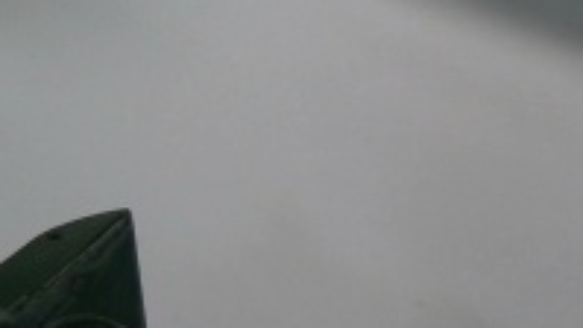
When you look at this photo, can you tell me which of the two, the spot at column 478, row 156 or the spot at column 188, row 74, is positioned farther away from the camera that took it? the spot at column 188, row 74
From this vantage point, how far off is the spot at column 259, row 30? 8.8 in
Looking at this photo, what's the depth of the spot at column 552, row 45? 7.4 in
